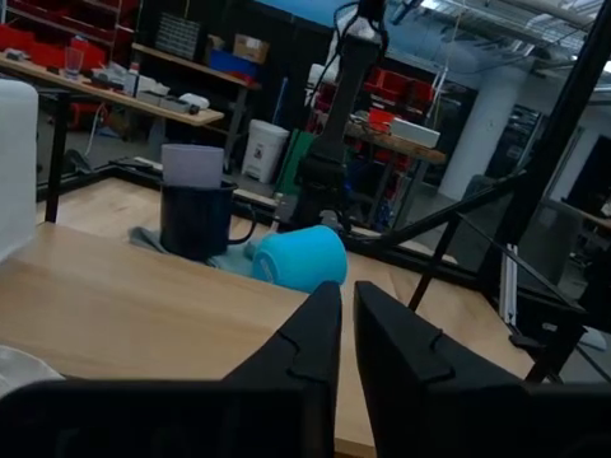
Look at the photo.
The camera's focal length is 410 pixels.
Please determine how far apart pixel [93, 183] and pixel [362, 29] are. Report lengths in cm. Round it. The actual distance between pixel [93, 183] and pixel [362, 29] is close to 55 cm.
Find the distance between pixel [64, 258] and the camera. Report lengths in cm. Round it. Measured from the camera, pixel [64, 258] is 37 cm away.
What distance separates pixel [157, 199] from the camera (cm)? Round it. In this image, the depth of pixel [157, 199] is roughly 74 cm.
Give an estimate of the distance between pixel [274, 132] and pixel [157, 199]. Report lengths in cm. Round it. The direct distance between pixel [274, 132] and pixel [157, 199] works out to 451 cm.
distance from pixel [37, 262] to pixel [64, 258] (cm)? Round it. The distance separating pixel [37, 262] and pixel [64, 258] is roughly 2 cm.
What's the distance to pixel [37, 262] from the camera position (cm)? Round it. The distance from the camera to pixel [37, 262] is 36 cm.
Compute the depth of pixel [248, 168] in camera coordinates. Report lengths in cm. Round it. From the viewpoint of this photo, pixel [248, 168] is 532 cm away.
Pixel [93, 183] is how far from the camera (cm)? Round it. The z-distance from the camera to pixel [93, 183] is 71 cm.
